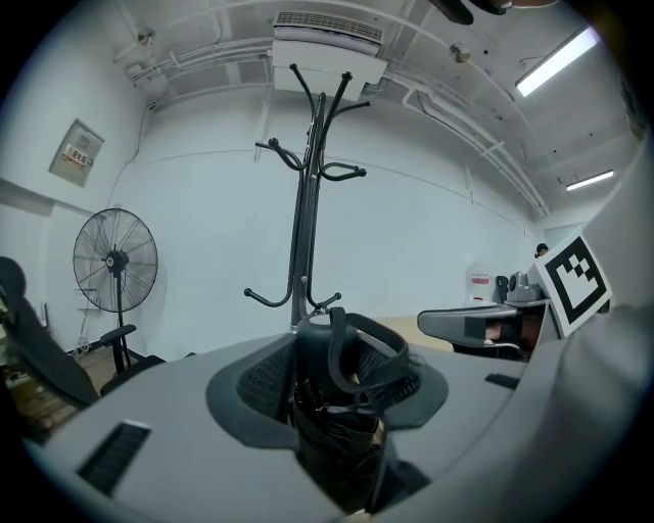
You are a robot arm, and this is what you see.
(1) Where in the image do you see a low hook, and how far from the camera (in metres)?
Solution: (325, 303), 0.41 m
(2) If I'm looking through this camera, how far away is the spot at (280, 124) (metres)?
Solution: 1.34 m
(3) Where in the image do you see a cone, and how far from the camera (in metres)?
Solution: The camera can't see the cone from here.
